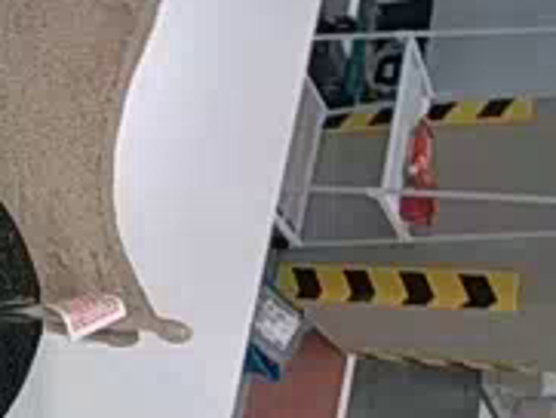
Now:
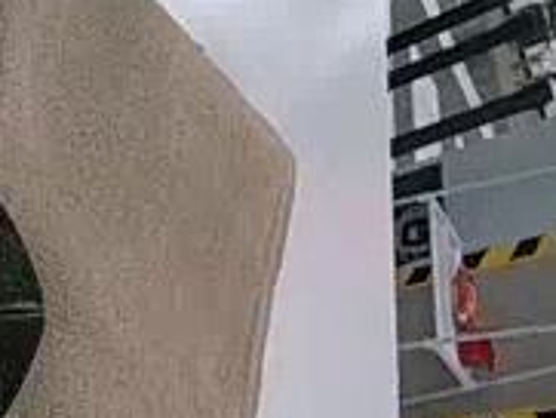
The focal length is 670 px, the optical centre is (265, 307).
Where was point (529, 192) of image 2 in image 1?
[514, 48]
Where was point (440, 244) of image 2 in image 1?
[409, 88]
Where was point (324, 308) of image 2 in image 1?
[188, 177]
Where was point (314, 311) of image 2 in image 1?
[175, 180]
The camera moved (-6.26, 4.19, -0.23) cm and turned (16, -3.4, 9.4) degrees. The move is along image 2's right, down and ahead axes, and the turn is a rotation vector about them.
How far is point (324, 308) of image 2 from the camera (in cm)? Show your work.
Match in image 1: (188, 177)
Lens distortion: small
Without the rotation = (188, 177) rotated by (-16, 3.4, -9.4) degrees = (224, 376)
Disparity in x = 224 - 324 = -100 px
Pixels from centre = 224 - 265 = -41 px
Depth = (focal length × move right - pixels from centre × move ahead) / disparity = (670 × (-6.26) - (-41) × (-0.23)) / (-100) = (-4194.2 - 9.43) / (-100) = -4203.63 / (-100) = 42.0 cm
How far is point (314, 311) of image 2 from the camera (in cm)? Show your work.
Match in image 1: (175, 180)
Lens distortion: small
Without the rotation = (175, 180) rotated by (-16, 3.4, -9.4) degrees = (212, 381)
Disparity in x = 212 - 314 = -102 px
Pixels from centre = 212 - 265 = -53 px
Depth = (focal length × move right - pixels from centre × move ahead) / disparity = (670 × (-6.26) - (-53) × (-0.23)) / (-102) = (-4194.2 - 12.19) / (-102) = -4206.39 / (-102) = 41.2 cm
